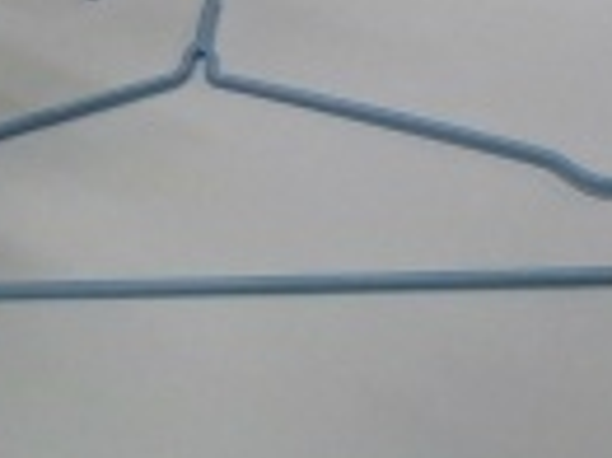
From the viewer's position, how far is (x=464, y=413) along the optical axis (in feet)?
0.868

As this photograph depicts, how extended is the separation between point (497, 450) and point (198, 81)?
0.180 meters

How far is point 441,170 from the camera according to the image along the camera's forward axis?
0.326m

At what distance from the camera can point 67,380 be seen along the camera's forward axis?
284 mm

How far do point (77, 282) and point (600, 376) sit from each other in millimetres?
150

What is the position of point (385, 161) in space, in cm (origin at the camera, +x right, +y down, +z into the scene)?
(2.6, -2.3, 33.1)

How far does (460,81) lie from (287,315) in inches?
4.57

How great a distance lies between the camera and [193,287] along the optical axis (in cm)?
30.2

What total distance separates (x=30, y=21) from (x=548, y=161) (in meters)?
0.219

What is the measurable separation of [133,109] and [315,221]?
3.55 inches

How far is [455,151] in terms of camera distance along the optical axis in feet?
1.088

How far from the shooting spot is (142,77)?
37.6 cm

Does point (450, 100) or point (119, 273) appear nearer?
point (119, 273)

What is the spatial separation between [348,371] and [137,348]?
6.0 cm

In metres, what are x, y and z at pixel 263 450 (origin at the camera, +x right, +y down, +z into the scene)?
(-0.010, 0.055, 0.264)

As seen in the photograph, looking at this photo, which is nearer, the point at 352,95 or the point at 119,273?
the point at 119,273

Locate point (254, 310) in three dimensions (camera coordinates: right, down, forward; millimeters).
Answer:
(-14, 22, 294)

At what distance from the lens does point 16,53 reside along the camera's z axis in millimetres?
395

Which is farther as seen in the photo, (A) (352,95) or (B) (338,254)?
(A) (352,95)

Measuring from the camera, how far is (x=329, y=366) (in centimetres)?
27.9

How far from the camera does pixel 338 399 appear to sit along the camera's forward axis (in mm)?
271
